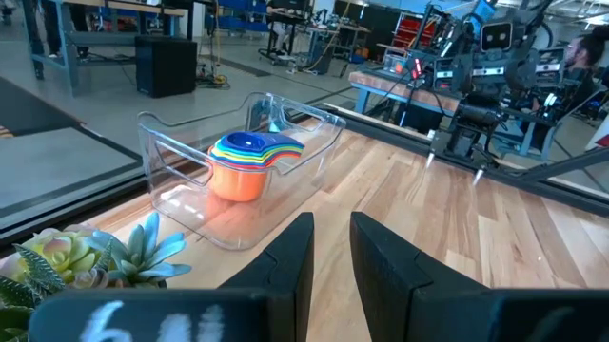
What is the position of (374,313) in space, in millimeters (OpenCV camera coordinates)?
(18, 36, 80)

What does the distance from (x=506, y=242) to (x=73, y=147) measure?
2.541 meters

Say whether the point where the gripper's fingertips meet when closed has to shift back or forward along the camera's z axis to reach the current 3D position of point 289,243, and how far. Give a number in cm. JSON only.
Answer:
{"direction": "back", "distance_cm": 3.1}

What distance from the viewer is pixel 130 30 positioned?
371.3 cm

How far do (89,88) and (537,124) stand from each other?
4056 mm

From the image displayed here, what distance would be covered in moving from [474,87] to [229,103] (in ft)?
10.596

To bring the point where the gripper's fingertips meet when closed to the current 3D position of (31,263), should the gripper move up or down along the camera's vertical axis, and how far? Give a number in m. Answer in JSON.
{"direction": "down", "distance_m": 0.026}

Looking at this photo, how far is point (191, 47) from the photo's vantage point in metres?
3.361

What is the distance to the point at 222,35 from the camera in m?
4.861

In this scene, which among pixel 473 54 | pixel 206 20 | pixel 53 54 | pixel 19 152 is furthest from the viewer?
pixel 206 20

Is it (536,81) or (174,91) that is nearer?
(536,81)

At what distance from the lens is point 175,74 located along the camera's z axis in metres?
3.316

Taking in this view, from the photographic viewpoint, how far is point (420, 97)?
1.627m

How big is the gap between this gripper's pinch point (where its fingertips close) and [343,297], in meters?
0.223

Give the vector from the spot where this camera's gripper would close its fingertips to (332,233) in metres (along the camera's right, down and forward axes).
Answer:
(0.023, 0.057, 0.285)

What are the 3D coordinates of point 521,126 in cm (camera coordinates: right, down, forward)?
(162.1, -35.3, 229.6)

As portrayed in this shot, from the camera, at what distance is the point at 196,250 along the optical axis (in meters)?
0.321

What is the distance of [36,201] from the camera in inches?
62.27

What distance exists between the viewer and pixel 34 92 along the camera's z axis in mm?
2795

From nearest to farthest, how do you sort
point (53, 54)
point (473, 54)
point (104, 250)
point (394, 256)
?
point (394, 256), point (104, 250), point (473, 54), point (53, 54)

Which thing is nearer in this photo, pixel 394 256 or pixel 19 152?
pixel 394 256

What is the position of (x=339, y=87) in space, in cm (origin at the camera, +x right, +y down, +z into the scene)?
(47.4, -124.6, 446.9)

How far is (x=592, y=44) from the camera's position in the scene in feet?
7.106

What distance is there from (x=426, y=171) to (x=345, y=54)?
4436 mm

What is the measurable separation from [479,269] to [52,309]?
1.450 ft

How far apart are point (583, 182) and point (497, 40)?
51.7 centimetres

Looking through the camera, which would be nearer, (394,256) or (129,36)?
(394,256)
